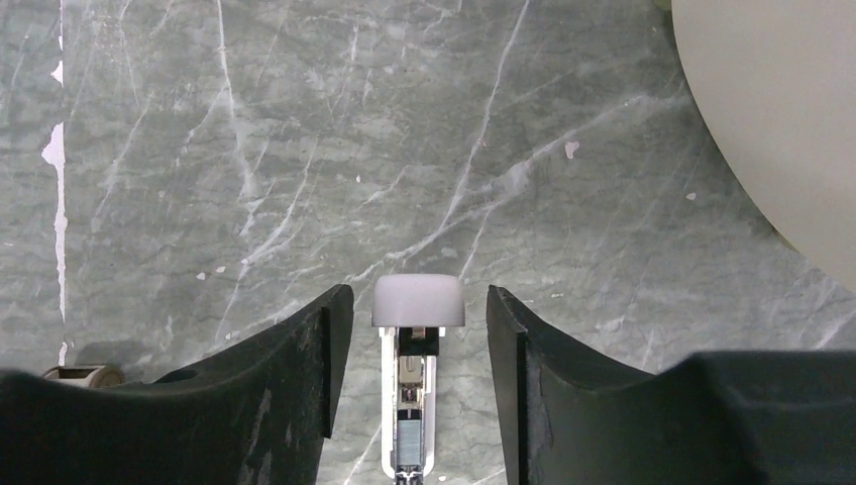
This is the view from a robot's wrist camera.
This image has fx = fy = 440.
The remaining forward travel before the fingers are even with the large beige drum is 88 mm.
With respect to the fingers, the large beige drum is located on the right.
